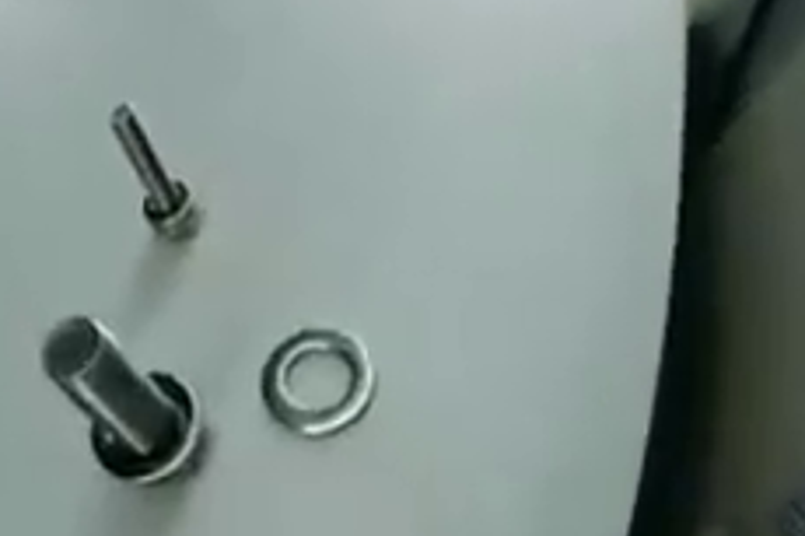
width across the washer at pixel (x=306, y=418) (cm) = 3.7
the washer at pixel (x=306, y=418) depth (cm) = 23.5
